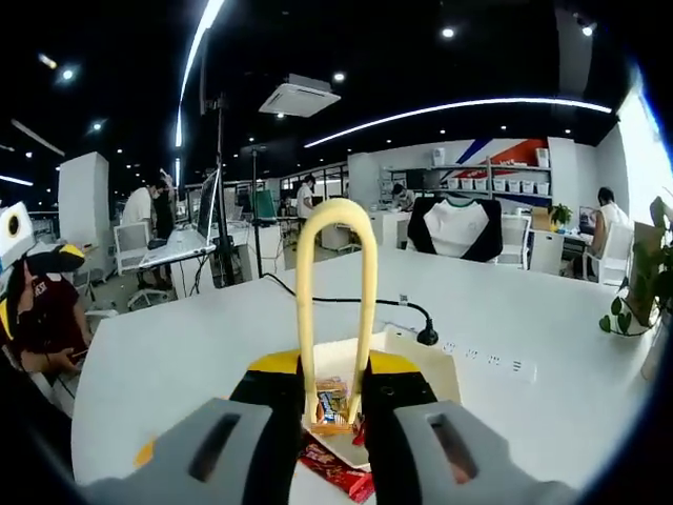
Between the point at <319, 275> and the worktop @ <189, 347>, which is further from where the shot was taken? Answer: the point at <319, 275>
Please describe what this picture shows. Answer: The picture shows a wide-angle view from a gripper over a white table in an open-plan office, with a pale tray, small wrapped packets and a cable in front of it and several people working in the background.
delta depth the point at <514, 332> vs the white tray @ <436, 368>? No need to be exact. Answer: 5 cm
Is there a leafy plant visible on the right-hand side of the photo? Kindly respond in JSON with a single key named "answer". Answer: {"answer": "yes"}
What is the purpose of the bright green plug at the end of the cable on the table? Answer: The plug on the table is black rather than green, and its purpose is presumably to connect a device to mains power.
